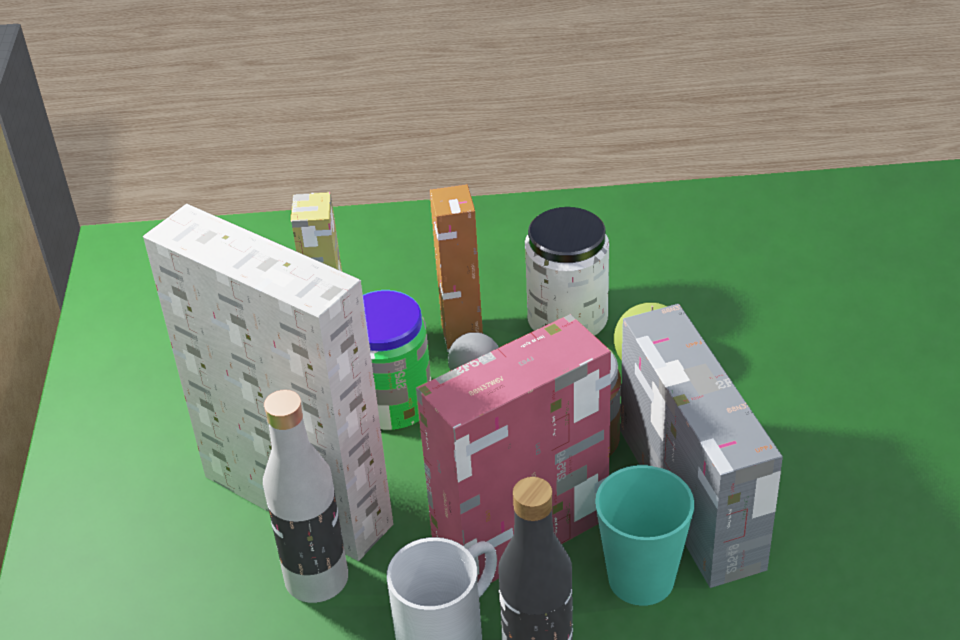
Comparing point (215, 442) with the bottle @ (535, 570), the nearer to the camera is the bottle @ (535, 570).
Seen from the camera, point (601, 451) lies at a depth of 1.32m.
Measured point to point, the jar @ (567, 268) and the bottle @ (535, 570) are 0.44m apart.
